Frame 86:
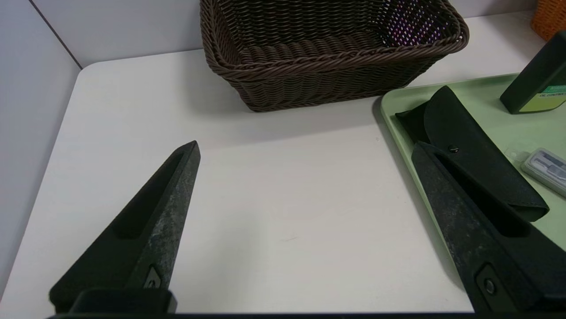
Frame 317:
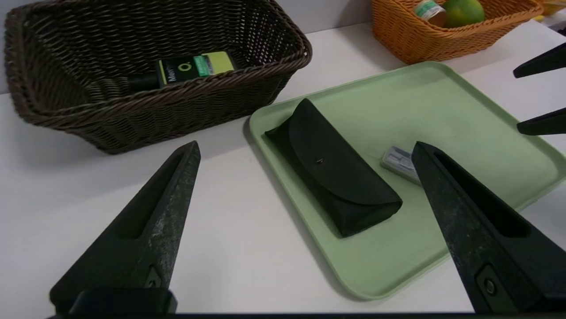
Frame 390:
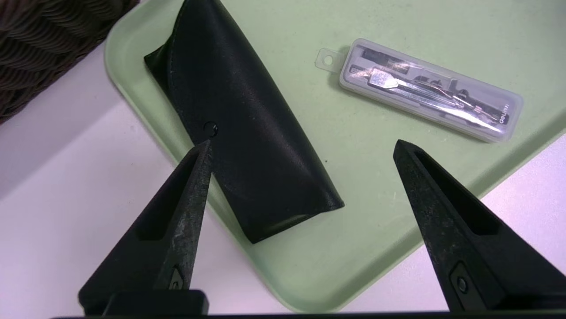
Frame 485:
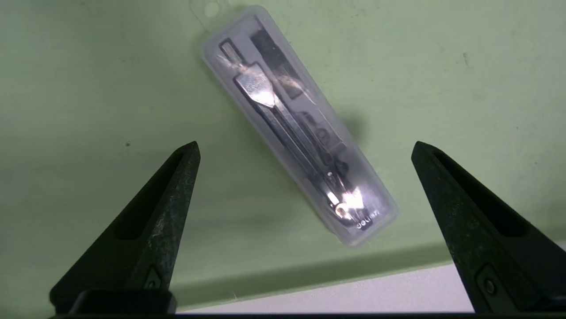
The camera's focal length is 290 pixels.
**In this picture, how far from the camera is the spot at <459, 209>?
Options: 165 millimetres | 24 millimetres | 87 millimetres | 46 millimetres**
87 millimetres

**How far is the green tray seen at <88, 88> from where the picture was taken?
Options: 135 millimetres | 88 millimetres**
135 millimetres

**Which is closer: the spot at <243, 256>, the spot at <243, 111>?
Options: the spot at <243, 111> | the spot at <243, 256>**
the spot at <243, 111>

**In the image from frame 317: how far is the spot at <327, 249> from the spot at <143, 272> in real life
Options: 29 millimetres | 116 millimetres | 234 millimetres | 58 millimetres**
234 millimetres

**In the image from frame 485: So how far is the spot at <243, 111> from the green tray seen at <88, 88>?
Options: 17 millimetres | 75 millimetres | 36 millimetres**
75 millimetres

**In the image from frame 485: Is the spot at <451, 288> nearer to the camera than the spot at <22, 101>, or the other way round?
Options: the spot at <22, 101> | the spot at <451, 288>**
the spot at <22, 101>

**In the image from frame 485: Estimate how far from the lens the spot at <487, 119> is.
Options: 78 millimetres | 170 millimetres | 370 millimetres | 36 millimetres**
170 millimetres

